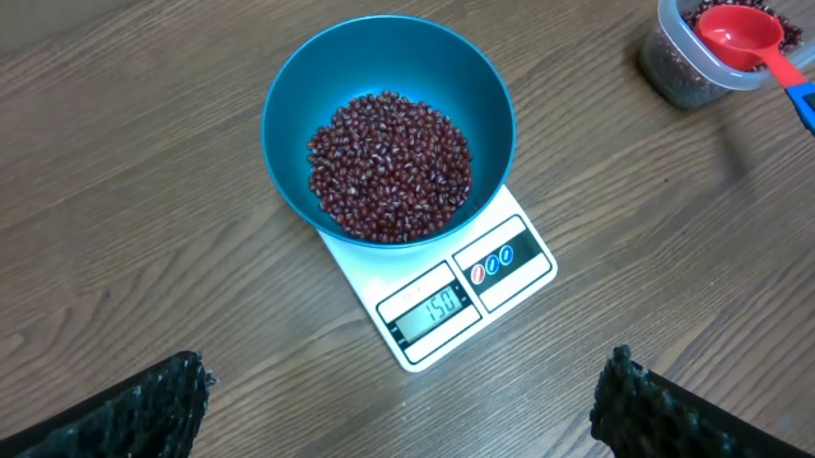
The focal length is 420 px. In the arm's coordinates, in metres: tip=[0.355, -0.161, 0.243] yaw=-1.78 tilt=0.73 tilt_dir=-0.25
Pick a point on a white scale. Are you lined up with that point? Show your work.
White scale: at (437, 288)
Where the gripper would land, going straight down: (393, 355)
Gap right in the image ≈ 0.034 m
Gap up in the image ≈ 0.051 m
Image right, in the arm's axes = (cos(yaw), sin(yaw)) = (cos(-1.78), sin(-1.78)) = (-0.208, -0.978)
Image up, in the arm's axes = (-sin(yaw), cos(yaw)) = (0.978, -0.208)
Move = gap right × image right + gap up × image up = 0.034 × (-0.208, -0.978) + 0.051 × (0.978, -0.208) = (0.043, -0.044) m
Goal = tip + move = (0.355, -0.161) + (0.043, -0.044) = (0.398, -0.205) m
Length of the move = √(0.043² + (-0.044)²) = 0.062 m
Lined up (within 0.02 m)? 0.062 ≥ 0.02, so no
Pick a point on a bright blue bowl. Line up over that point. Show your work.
Bright blue bowl: at (400, 55)
Where the gripper would land, going straight down: (393, 355)
Gap right in the image ≈ 0.000 m
Gap up in the image ≈ 0.222 m
Image right, in the arm's axes = (cos(yaw), sin(yaw)) = (cos(-1.78), sin(-1.78)) = (-0.208, -0.978)
Image up, in the arm's axes = (-sin(yaw), cos(yaw)) = (0.978, -0.208)
Move = gap right × image right + gap up × image up = 0.000 × (-0.208, -0.978) + 0.222 × (0.978, -0.208) = (0.217, -0.046) m
Goal = tip + move = (0.355, -0.161) + (0.217, -0.046) = (0.572, -0.207) m
Length of the move = √(0.217² + (-0.046)²) = 0.222 m
Lined up before the move (within 0.02 m)? 0.222 ≥ 0.02, so no
